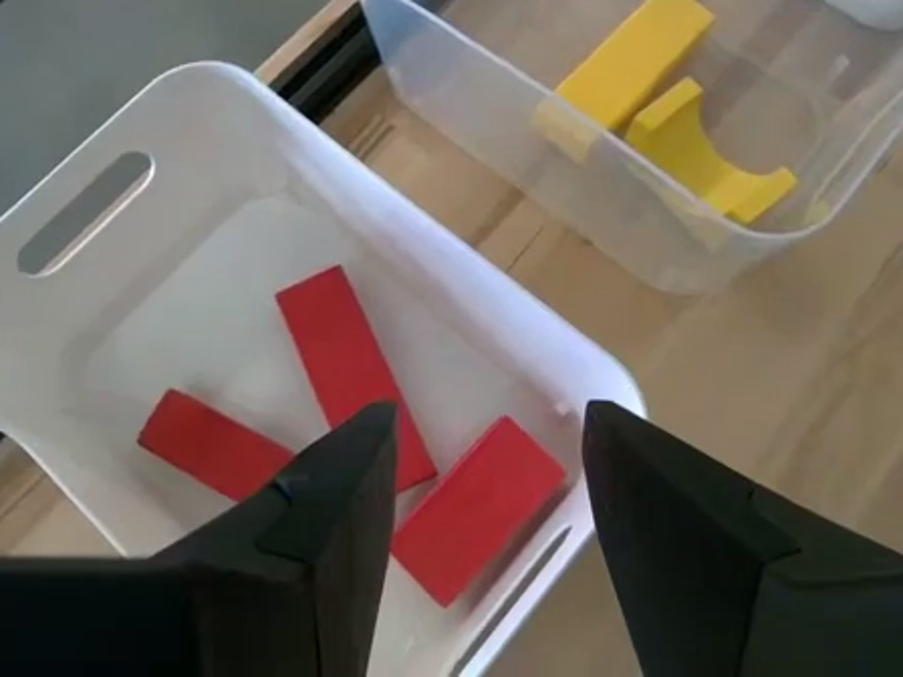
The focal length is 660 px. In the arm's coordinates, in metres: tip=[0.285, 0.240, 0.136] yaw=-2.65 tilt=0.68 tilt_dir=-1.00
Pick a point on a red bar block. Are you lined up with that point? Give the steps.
Red bar block: at (488, 496)
Going straight down, the gripper lands at: (495, 489)
Offset right in the picture ≈ -0.002 m
Offset up in the picture ≈ -0.002 m
Picture right, in the arm's axes = (cos(yaw), sin(yaw)) = (cos(-2.65), sin(-2.65)) = (-0.882, -0.472)
Picture up, in the arm's axes = (-sin(yaw), cos(yaw)) = (0.472, -0.882)
Move = offset right × picture right + offset up × picture up = -0.002 × (-0.882, -0.472) + (-0.002) × (0.472, -0.882) = (0.001, 0.003) m
New position = tip + move = (0.285, 0.240) + (0.001, 0.003) = (0.286, 0.243) m
Length of the move = √(0.001² + 0.003²) = 0.003 m
Lined up (within 0.02 m)? 0.003 < 0.02, so yes
